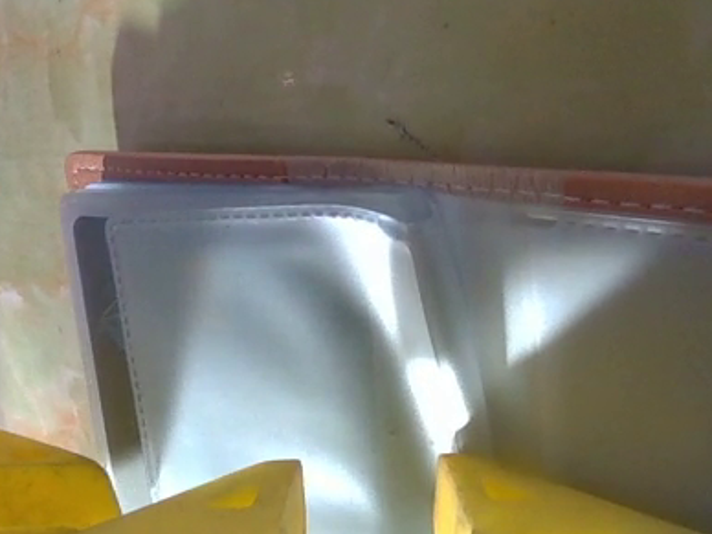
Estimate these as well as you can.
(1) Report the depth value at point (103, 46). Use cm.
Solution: 13.4 cm from the camera.
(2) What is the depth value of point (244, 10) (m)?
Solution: Around 0.105 m.
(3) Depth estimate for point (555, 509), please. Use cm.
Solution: Point (555, 509) sits about 7.6 cm away.
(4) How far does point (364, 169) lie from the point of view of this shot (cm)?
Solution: 9.7 cm or so.
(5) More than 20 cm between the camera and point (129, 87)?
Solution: Nope.
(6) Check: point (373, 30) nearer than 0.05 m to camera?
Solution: Nope.
